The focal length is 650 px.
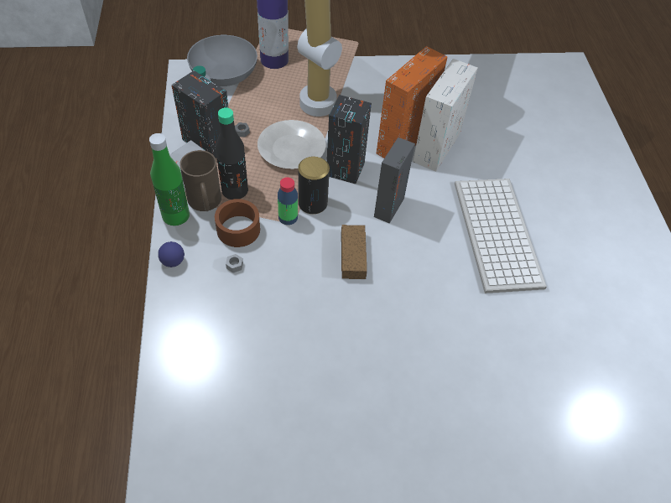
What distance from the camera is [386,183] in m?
1.350

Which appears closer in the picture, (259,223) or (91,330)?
(259,223)

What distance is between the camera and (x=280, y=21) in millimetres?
1624

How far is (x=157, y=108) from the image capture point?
279.5 cm

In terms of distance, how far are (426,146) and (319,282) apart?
418mm

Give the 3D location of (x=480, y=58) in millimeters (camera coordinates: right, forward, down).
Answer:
(399, 1801, -533)

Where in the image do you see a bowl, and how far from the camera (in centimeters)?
(224, 59), 173.7 centimeters

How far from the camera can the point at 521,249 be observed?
1.398 metres

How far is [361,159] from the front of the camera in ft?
4.850

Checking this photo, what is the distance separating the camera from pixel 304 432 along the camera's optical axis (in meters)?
1.158

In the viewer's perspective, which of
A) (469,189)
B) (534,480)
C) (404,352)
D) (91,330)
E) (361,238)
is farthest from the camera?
(91,330)

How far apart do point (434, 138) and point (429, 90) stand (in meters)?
0.109

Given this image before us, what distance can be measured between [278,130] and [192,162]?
0.860 feet

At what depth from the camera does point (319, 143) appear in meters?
1.559

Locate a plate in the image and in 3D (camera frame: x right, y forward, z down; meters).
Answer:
(290, 142), at (-0.108, 1.571, -0.261)

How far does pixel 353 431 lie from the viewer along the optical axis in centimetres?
116.4

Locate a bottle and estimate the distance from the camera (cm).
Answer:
(231, 158), 135.6 cm

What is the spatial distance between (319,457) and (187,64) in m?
1.102

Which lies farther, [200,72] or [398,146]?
[200,72]

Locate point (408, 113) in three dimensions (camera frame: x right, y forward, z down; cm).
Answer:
(16.0, 143.5, -30.3)
